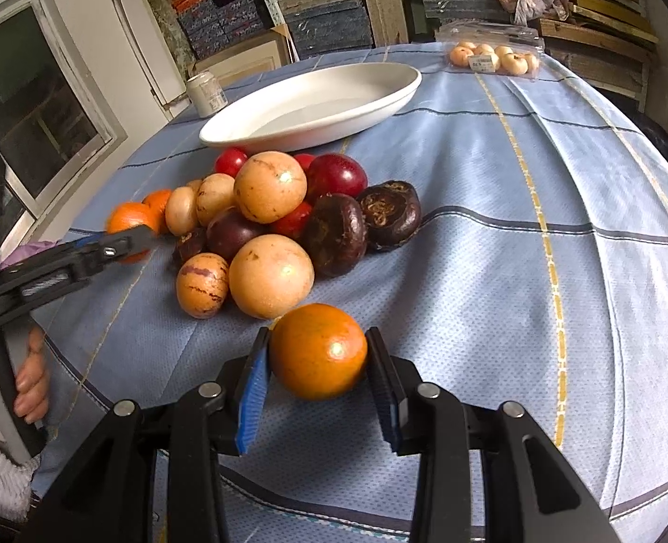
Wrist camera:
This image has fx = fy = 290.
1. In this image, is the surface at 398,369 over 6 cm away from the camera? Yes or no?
Yes.
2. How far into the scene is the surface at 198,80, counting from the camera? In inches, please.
16.2 in.
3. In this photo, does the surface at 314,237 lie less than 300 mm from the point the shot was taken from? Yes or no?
Yes.
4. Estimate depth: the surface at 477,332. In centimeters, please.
12.2 cm.
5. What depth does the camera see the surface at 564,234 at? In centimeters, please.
13.6 cm.
